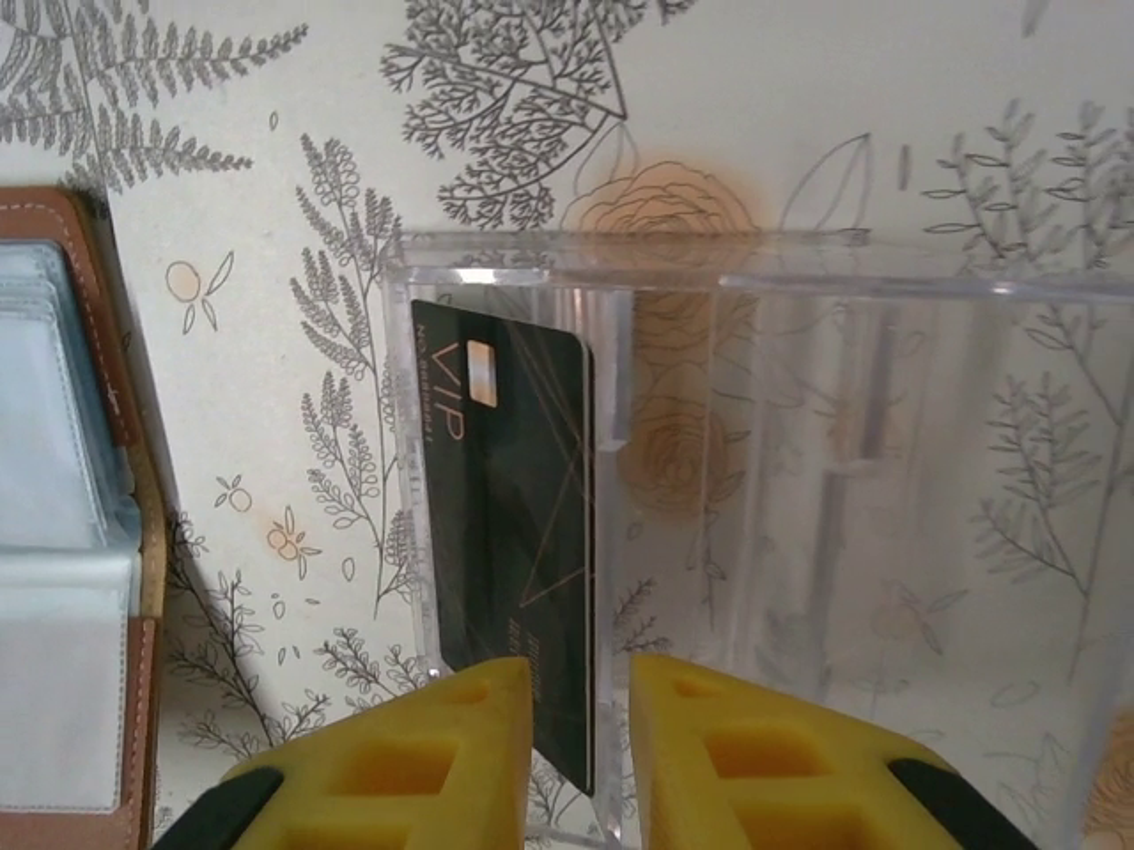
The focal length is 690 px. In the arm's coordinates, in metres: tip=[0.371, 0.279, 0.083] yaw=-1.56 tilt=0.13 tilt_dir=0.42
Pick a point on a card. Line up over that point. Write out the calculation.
Card: pixel (505, 385)
Going straight down, the gripper lands at: (585, 599)
Offset right in the picture ≈ -0.014 m
Offset up in the picture ≈ 0.033 m
Picture right, in the arm's axes = (cos(yaw), sin(yaw)) = (cos(-1.56), sin(-1.56)) = (0.011, -1.000)
Picture up, in the arm's axes = (-sin(yaw), cos(yaw)) = (1.000, 0.011)
Move = offset right × picture right + offset up × picture up = -0.014 × (0.011, -1.000) + 0.033 × (1.000, 0.011) = (0.033, 0.014) m
Target = tip + move = (0.371, 0.279) + (0.033, 0.014) = (0.404, 0.293) m
Distance to move = √(0.033² + 0.014²) = 0.036 m
Already lined up (within 0.02 m)? 0.036 ≥ 0.02, so no
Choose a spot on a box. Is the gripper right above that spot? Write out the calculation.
Box: pixel (860, 443)
Going straight down, the gripper lands at: (585, 599)
Offset right in the picture ≈ 0.057 m
Offset up in the picture ≈ 0.011 m
Picture right, in the arm's axes = (cos(yaw), sin(yaw)) = (cos(-1.56), sin(-1.56)) = (0.011, -1.000)
Picture up, in the arm's axes = (-sin(yaw), cos(yaw)) = (1.000, 0.011)
Move = offset right × picture right + offset up × picture up = 0.057 × (0.011, -1.000) + 0.011 × (1.000, 0.011) = (0.012, -0.057) m
Target = tip + move = (0.371, 0.279) + (0.012, -0.057) = (0.383, 0.222) m
Distance to move = √(0.012² + (-0.057)²) = 0.058 m
Lined up (within 0.02 m)? 0.058 ≥ 0.02, so no
